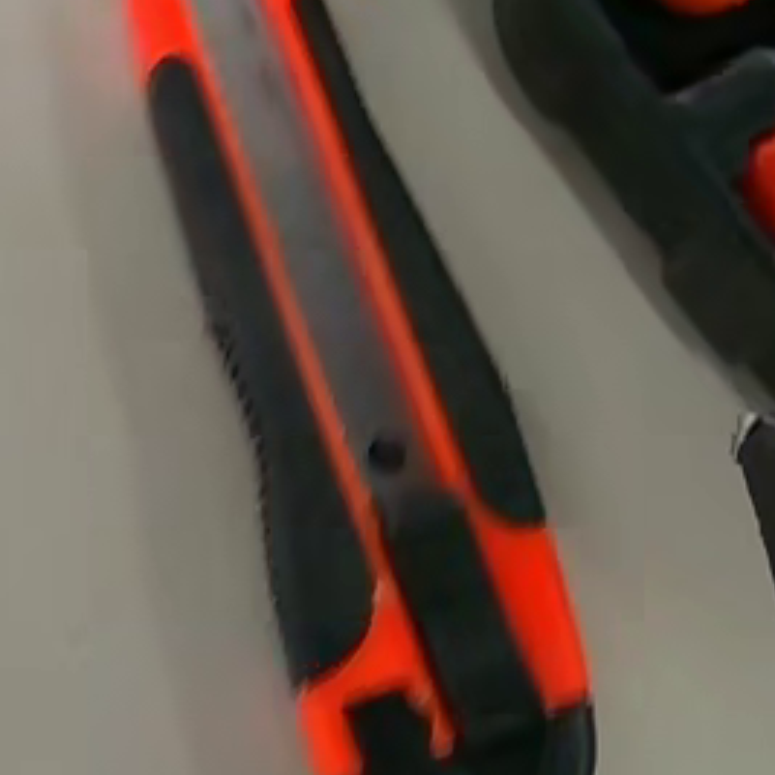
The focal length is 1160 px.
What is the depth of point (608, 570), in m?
0.168
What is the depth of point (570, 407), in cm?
17.3
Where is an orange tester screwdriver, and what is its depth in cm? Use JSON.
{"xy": [431, 637], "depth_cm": 14.7}
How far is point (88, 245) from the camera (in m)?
0.172
